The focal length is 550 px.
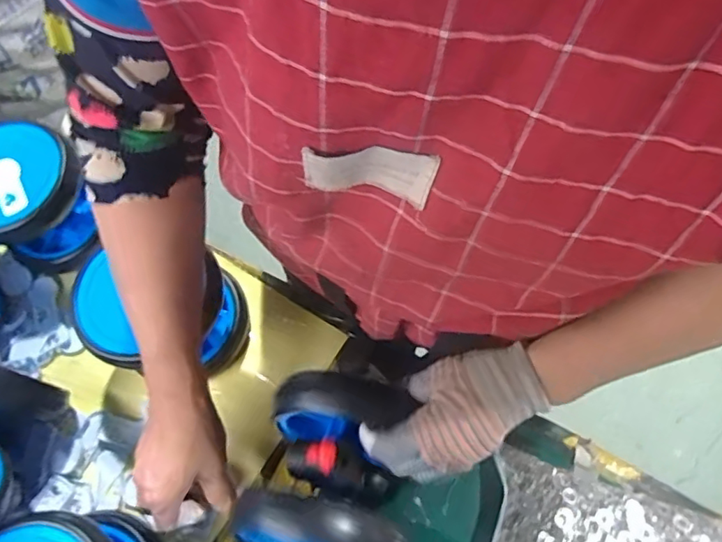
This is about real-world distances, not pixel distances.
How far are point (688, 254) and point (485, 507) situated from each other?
1.192 ft

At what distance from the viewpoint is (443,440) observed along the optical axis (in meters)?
0.384

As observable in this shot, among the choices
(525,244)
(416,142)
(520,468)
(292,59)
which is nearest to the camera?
(292,59)

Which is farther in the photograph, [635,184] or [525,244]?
[525,244]

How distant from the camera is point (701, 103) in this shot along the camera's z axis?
0.606 feet

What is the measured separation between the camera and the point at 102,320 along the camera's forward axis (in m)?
0.485

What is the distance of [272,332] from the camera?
1.918ft

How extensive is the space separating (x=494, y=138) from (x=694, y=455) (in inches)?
47.89

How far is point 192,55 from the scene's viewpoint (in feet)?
0.886

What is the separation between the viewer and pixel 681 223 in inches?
9.15

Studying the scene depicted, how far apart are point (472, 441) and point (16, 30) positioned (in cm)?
122.3

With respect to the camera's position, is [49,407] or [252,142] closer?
[252,142]

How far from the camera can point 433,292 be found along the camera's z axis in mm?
329

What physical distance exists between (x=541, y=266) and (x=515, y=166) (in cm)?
7.1

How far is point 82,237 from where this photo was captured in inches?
25.21

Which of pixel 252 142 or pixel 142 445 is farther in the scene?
pixel 142 445

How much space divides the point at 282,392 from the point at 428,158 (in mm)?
268

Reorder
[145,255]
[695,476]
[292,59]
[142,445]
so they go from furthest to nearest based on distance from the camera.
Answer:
[695,476]
[142,445]
[145,255]
[292,59]

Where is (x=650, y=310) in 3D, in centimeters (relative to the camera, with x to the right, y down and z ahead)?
(18.8, 2.5, 35.1)

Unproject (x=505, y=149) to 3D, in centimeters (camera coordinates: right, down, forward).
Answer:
(6.0, -5.0, 22.3)

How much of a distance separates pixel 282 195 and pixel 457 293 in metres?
0.117

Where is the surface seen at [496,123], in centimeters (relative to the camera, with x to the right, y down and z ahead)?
(5.4, -5.9, 21.5)

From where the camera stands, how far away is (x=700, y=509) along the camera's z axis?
48.2 cm
